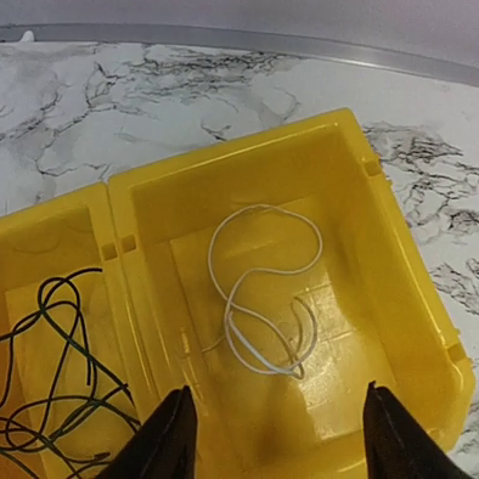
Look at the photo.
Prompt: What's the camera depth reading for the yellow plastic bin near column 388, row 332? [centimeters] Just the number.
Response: 20

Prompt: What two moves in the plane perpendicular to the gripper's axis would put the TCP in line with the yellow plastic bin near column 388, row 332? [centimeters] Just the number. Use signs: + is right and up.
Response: [6, -6]

